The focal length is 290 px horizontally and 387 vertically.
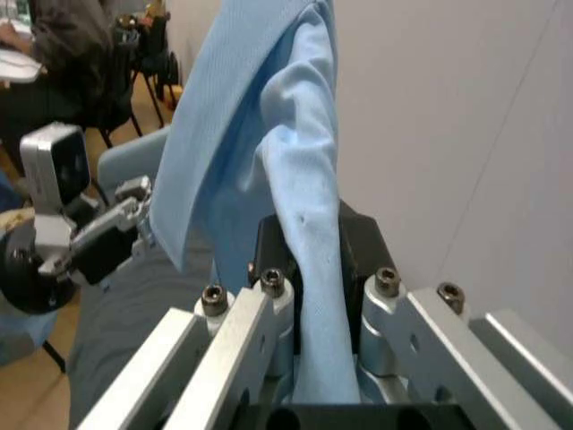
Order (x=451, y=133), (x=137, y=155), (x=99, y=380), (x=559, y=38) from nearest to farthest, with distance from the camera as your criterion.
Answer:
(x=559, y=38)
(x=451, y=133)
(x=99, y=380)
(x=137, y=155)

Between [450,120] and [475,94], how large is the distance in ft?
0.178

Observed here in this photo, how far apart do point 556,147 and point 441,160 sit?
180 millimetres

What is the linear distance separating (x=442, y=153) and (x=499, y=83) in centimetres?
12.8

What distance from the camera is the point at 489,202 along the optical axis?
0.496 meters

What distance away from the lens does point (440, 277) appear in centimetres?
59.1

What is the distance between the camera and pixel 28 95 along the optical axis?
5.557 ft

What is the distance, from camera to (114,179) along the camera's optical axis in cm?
144.6

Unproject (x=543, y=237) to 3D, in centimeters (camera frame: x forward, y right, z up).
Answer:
(42.7, 39.0, -2.3)

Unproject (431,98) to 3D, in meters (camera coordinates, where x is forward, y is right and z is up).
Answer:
(0.580, 0.300, 0.179)

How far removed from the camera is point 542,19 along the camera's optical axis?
0.413m

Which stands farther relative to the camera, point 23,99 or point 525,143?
point 23,99

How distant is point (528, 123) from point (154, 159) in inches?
57.75

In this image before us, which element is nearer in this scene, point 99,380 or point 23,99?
point 99,380

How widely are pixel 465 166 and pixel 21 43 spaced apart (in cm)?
215.8

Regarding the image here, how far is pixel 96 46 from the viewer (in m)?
1.654

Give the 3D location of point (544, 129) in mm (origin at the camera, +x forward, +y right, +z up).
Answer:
(418, 384, 96)

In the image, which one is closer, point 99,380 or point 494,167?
point 494,167

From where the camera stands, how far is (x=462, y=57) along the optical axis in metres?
0.517

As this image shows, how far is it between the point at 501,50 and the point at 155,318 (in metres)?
1.021

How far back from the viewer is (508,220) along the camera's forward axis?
0.470 m

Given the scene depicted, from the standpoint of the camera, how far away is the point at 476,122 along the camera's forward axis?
0.504m

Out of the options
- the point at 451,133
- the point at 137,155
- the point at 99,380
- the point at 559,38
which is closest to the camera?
the point at 559,38
